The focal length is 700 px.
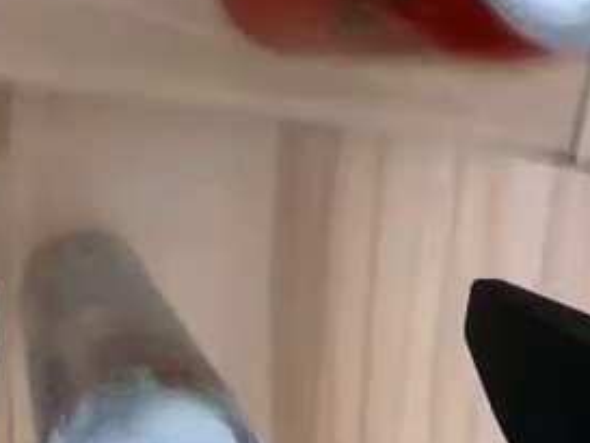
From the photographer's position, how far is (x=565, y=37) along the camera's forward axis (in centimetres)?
13.5

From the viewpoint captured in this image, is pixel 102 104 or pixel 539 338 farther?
pixel 102 104

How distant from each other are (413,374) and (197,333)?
4.50 inches

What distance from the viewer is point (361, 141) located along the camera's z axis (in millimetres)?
313

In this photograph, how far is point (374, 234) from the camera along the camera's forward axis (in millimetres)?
327

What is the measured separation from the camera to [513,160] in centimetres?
34.9

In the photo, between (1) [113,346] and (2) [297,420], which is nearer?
(1) [113,346]

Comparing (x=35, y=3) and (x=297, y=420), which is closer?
(x=35, y=3)

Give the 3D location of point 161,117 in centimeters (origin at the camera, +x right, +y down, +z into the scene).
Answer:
(-5.4, -4.1, 27.2)

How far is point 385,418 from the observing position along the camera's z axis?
35.4 cm

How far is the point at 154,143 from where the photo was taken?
10.76 inches

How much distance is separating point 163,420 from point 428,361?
0.222 meters

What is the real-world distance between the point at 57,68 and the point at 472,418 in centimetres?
27.4

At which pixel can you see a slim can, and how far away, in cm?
(143,428), 15.4 cm

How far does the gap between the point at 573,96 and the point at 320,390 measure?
0.165m

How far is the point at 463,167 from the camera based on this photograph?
33.9cm

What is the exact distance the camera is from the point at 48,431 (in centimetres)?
15.6

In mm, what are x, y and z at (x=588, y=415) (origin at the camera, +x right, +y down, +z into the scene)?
(33, 22, 88)
